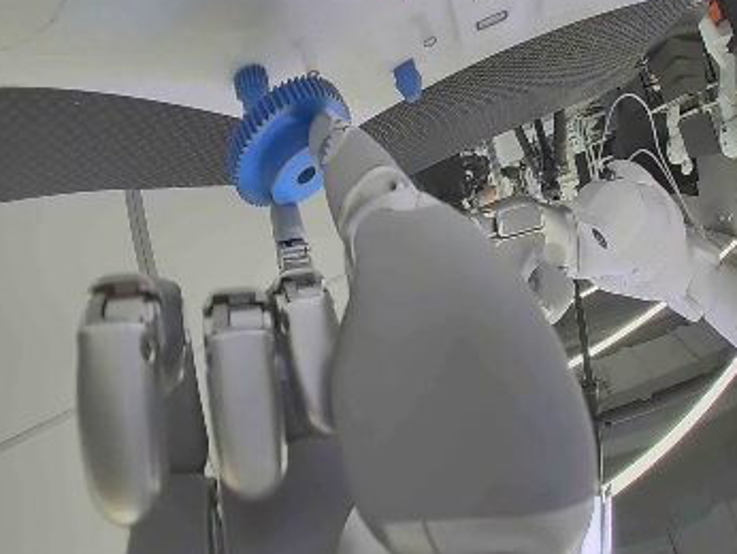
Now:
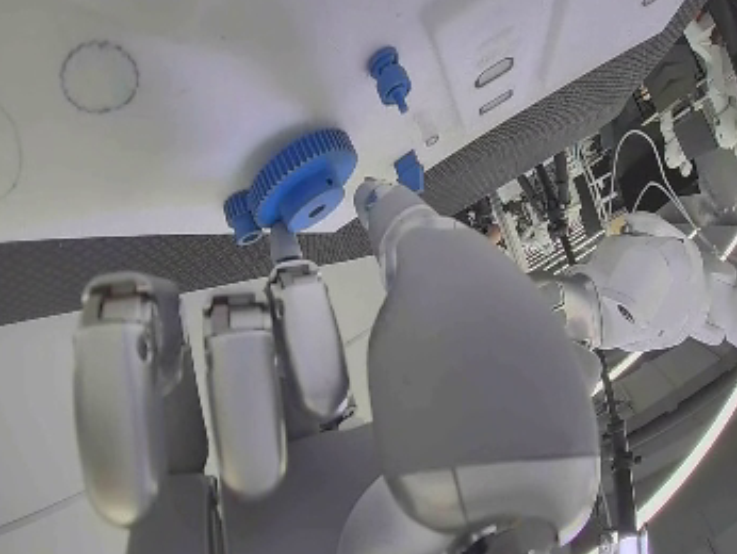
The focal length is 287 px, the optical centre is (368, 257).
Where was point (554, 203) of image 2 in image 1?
[550, 163]
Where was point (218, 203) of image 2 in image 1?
[230, 77]
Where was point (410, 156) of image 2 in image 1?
[409, 64]
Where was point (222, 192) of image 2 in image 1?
[235, 65]
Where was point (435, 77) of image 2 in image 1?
out of view
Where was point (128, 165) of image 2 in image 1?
[158, 15]
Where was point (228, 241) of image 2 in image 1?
[232, 133]
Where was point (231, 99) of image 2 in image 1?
out of view
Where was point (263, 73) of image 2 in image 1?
out of view
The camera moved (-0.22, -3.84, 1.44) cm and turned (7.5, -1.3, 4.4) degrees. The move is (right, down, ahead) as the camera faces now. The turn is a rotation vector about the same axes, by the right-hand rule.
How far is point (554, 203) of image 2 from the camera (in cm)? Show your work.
Same point in image 1: (550, 163)
Lens distortion: too large to triangulate
Estimated depth: about 66.3 cm
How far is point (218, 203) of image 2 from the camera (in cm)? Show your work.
Same point in image 1: (230, 77)
Lens distortion: too large to triangulate
Estimated depth: about 15.9 cm
